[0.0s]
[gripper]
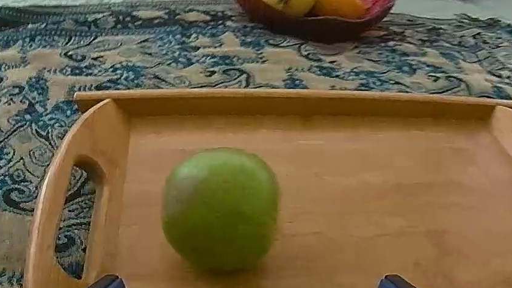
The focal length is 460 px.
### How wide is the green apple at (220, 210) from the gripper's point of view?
5.2 cm

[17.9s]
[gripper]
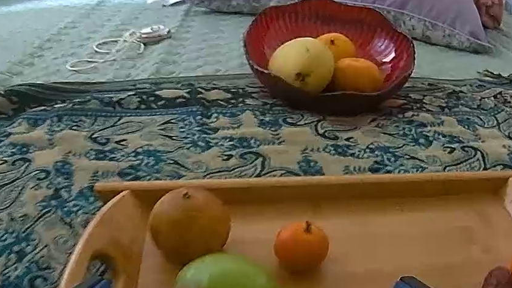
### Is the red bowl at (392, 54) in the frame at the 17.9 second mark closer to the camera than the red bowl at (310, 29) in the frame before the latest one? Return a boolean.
false

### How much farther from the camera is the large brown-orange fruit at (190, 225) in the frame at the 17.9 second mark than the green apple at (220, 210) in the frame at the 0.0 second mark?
8.0 cm

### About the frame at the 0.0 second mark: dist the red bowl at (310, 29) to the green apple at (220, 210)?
34.1 cm

